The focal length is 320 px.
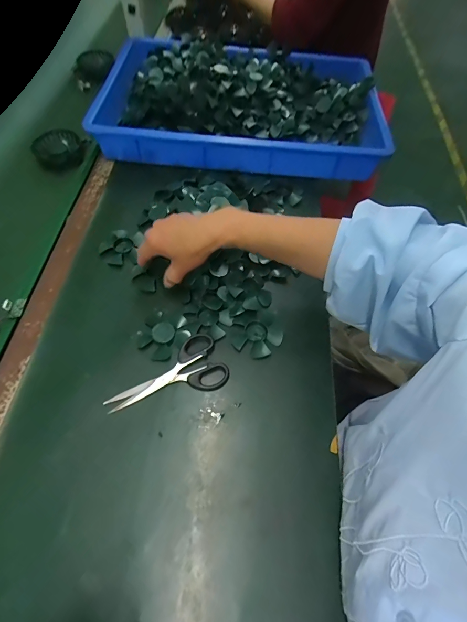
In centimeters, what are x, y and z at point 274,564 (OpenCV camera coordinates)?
(4.2, 25.6, 32.7)

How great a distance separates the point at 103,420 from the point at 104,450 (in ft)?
0.111

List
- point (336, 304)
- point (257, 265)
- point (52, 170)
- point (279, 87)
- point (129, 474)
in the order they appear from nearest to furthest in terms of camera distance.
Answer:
point (129, 474) → point (336, 304) → point (257, 265) → point (52, 170) → point (279, 87)

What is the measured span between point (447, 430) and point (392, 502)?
71 millimetres

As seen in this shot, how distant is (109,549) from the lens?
0.334 metres

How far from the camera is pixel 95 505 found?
35.1cm

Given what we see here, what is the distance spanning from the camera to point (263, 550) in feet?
1.092

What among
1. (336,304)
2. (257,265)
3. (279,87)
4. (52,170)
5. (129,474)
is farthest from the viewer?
(279,87)

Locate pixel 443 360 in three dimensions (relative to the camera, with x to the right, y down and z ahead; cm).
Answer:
(16.7, 3.9, 25.8)

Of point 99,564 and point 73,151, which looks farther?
point 73,151

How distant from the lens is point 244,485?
0.365 meters

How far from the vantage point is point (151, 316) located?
0.469 meters

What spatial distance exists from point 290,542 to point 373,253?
12.40 inches

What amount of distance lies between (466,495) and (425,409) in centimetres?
5.7

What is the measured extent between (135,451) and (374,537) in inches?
10.11

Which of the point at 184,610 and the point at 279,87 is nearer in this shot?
the point at 184,610

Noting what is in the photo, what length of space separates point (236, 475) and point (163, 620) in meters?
0.141

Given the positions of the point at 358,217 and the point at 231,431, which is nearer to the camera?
the point at 358,217

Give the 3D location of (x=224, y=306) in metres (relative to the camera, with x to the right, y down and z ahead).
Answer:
(-0.012, -0.007, 0.466)

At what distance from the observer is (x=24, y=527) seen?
33.4cm

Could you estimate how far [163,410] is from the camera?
40.2 centimetres

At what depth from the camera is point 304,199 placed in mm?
607

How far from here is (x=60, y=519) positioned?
1.123 feet
